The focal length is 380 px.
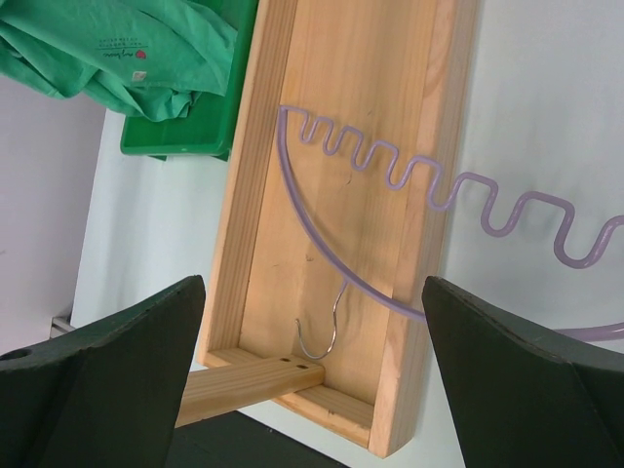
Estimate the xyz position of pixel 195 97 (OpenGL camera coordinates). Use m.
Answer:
(-0.184, 0.211, -0.578)

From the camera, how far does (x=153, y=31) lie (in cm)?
43.7

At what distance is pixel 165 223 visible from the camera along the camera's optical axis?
58.9 centimetres

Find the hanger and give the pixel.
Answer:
[312, 235]

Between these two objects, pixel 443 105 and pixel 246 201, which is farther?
pixel 246 201

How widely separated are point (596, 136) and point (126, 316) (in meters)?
0.322

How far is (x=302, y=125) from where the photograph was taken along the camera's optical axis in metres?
0.438

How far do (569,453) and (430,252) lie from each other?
0.244 meters

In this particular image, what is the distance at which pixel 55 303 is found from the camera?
2.588 ft

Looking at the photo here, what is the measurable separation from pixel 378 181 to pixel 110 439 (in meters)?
0.324

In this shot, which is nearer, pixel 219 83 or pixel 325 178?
pixel 325 178

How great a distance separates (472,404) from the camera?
0.103 m

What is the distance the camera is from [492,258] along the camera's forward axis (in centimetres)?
30.6

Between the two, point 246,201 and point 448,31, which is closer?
point 448,31

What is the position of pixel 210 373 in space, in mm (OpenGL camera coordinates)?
(-86, -112, -308)

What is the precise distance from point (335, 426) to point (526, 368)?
0.273m

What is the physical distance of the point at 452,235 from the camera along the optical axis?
0.326 meters

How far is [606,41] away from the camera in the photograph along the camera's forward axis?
27.8 cm
